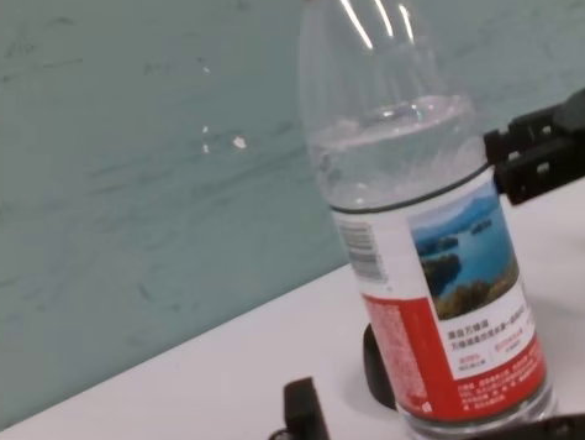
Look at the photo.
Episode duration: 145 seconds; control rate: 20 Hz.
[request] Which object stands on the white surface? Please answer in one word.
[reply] Bottle
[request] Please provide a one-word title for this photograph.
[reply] Hydration
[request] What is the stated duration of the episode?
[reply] 145 seconds
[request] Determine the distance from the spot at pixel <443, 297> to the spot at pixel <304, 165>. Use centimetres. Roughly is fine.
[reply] Roughly 32 cm.
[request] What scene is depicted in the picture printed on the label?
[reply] The label shows a blue body of water with dark, tree-covered land and hills.
